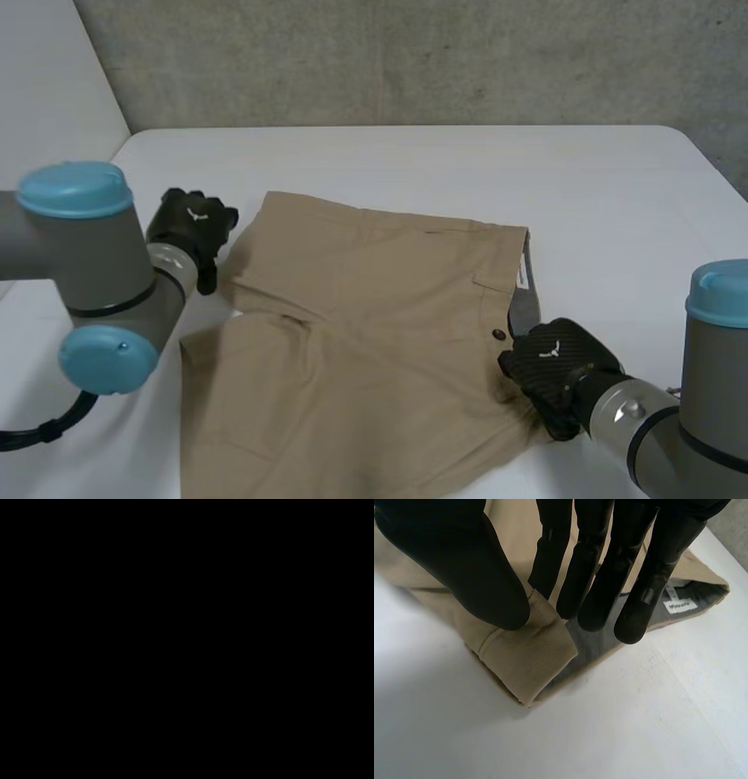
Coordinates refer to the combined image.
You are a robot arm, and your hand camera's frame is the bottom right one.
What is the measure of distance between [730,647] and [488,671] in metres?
0.326

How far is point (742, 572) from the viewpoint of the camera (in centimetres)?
55.9

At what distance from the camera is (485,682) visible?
0.135 m

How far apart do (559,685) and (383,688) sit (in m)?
0.098

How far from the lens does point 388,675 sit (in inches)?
4.55

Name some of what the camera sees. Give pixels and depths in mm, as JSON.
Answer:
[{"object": "white label", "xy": [679, 605], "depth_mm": 287}]

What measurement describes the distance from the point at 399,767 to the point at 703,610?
0.355 m

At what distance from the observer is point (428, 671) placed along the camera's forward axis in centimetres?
12.4

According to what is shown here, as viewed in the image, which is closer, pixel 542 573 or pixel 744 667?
pixel 542 573

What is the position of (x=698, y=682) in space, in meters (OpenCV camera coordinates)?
(0.144, 0.047, 0.236)

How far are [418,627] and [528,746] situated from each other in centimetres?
9.3

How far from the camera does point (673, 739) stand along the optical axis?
0.600ft

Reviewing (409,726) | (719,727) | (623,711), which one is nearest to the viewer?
(409,726)

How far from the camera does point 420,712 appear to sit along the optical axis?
114 millimetres

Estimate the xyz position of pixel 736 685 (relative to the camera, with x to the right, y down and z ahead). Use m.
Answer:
(0.212, 0.058, 0.272)

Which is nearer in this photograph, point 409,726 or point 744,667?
point 409,726

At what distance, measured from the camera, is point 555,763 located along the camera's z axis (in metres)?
0.131

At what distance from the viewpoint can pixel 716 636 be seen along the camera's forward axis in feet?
1.007
